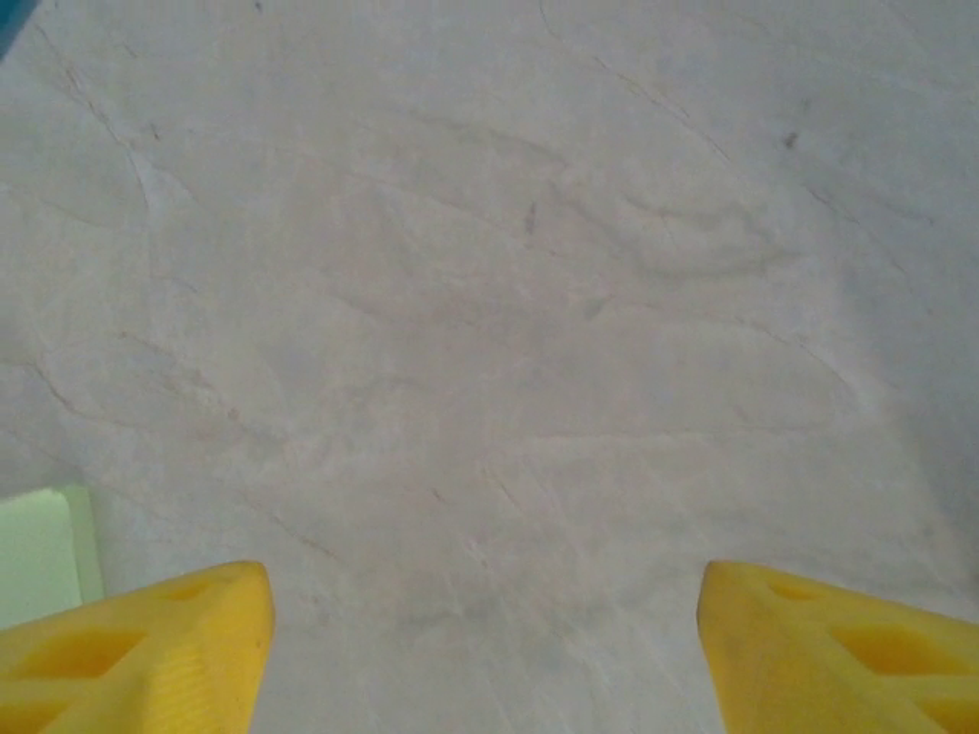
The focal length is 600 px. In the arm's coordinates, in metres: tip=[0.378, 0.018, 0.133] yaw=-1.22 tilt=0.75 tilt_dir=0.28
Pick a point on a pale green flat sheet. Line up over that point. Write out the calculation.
Pale green flat sheet: pixel (39, 554)
Where the gripper would land: (462, 571)
Gap right in the image: about -0.133 m
Gap up in the image: about 0.005 m
Image right, in the arm's axes = (cos(yaw), sin(yaw)) = (cos(-1.22), sin(-1.22)) = (0.344, -0.939)
Image up, in the arm's axes = (-sin(yaw), cos(yaw)) = (0.939, 0.344)
Move = gap right * image right + gap up * image up = -0.133 * (0.344, -0.939) + 0.005 * (0.939, 0.344) = (-0.041, 0.127) m
Goal = tip + move = (0.378, 0.018) + (-0.041, 0.127) = (0.337, 0.145) m
Length of the move = sqrt((-0.041)^2 + 0.127^2) = 0.133 m
Lined up to begin with (within 0.02 m)? 0.133 >= 0.02, so no
